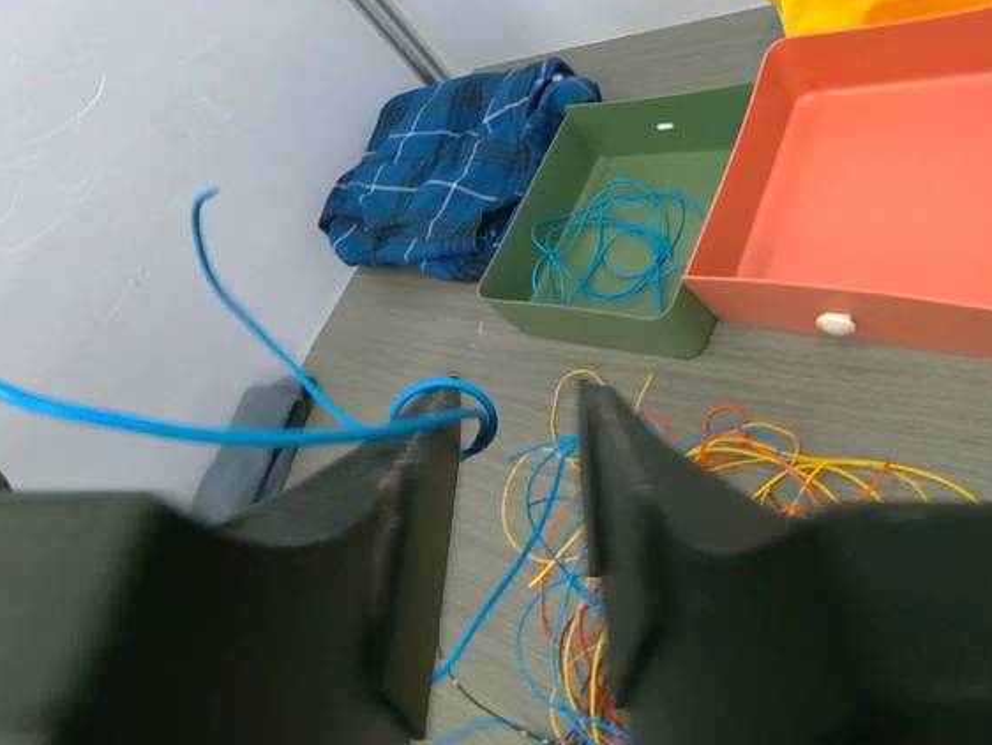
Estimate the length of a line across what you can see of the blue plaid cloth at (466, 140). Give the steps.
Actual span: about 25.1 cm
Opposite edges: (385, 264), (513, 69)
Span in the image = sqrt((513 - 385)^2 + (264 - 69)^2) = 233 px
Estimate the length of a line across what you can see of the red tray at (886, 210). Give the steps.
Actual span: about 20.5 cm
Opposite edges: (863, 340), (907, 21)
Span in the image = sqrt((907 - 863)^2 + (340 - 21)^2) = 322 px
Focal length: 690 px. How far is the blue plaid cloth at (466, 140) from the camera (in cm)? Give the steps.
Depth = focal length * actual span / span in the image = 690 * 25.1 / 233 = 74.3 cm
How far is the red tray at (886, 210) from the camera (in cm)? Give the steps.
Depth = focal length * actual span / span in the image = 690 * 20.5 / 322 = 43.9 cm
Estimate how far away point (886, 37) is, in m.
0.443
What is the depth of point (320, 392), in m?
0.700
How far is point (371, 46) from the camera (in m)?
0.864
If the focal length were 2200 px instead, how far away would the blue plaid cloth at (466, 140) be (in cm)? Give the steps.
Depth = focal length * actual span / span in the image = 2200 * 25.1 / 233 = 237.0 cm
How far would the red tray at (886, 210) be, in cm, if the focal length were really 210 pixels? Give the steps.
Depth = focal length * actual span / span in the image = 210 * 20.5 / 322 = 13.4 cm
